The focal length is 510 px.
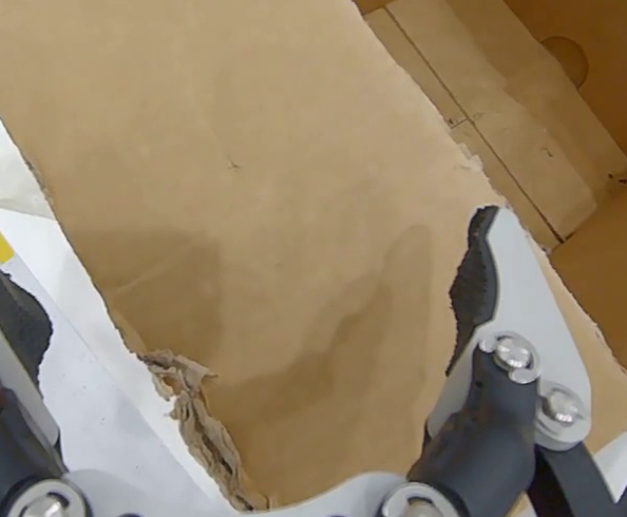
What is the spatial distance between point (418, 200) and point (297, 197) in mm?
37

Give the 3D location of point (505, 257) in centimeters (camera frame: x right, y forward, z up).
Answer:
(3.9, 11.1, 0.0)

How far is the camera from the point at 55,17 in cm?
14.3

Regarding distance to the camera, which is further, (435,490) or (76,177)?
(76,177)

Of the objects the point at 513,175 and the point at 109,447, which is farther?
the point at 513,175

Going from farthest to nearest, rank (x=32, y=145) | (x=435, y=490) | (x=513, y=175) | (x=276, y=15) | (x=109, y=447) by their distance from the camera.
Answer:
(x=513, y=175) → (x=109, y=447) → (x=276, y=15) → (x=32, y=145) → (x=435, y=490)

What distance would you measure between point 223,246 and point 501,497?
93 mm

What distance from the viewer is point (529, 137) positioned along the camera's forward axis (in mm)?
393

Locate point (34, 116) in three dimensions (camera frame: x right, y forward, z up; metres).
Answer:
(-0.084, 0.138, 0.042)

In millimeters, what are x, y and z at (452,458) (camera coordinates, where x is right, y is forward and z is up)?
(19, 77, -27)

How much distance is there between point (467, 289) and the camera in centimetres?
11.6

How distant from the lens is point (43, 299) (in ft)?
0.82

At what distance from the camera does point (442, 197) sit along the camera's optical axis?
0.16 meters

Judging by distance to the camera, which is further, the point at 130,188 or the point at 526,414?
the point at 130,188

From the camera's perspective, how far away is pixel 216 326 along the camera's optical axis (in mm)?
143

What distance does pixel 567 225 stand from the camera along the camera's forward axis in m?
0.38

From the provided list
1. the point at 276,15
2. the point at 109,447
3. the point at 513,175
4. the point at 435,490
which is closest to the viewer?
the point at 435,490

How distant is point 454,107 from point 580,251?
0.13 meters

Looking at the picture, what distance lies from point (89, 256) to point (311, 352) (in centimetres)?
6.8

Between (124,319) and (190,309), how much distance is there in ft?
0.06

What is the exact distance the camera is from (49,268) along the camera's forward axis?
0.26 meters

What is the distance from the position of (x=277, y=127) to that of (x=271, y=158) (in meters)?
0.01

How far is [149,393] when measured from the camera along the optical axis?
10.28 inches
